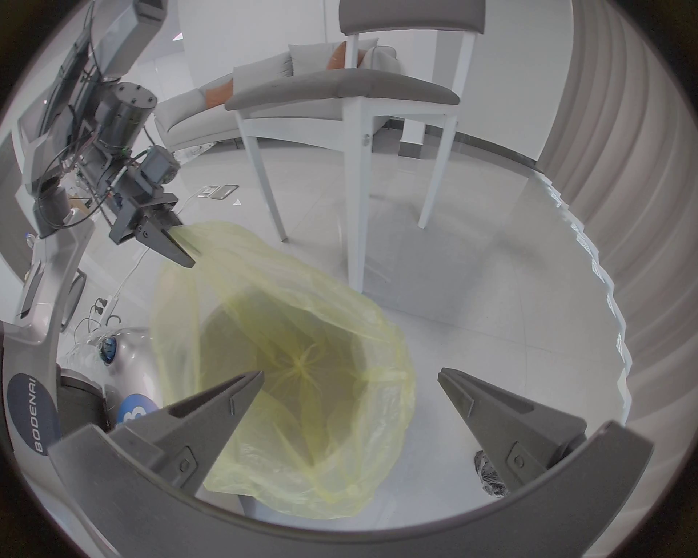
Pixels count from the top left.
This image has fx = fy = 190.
Q1. When you look at this picture and think about how far things are from the camera, which would you say is nearer, the surface at 407,299 or the surface at 265,140?
A1. surface at 407,299

Q2. Which object lies further away from the lens, the surface at 339,122 or the surface at 422,282?
A2. surface at 422,282

Q3. Camera-wise, the surface at 469,343 or the surface at 421,236, which is closer?
A3. surface at 469,343

Q4. Work out how far the surface at 232,212 is from the camera's viewpoint. Use millimeters. Roughly is fine.
A4. 745

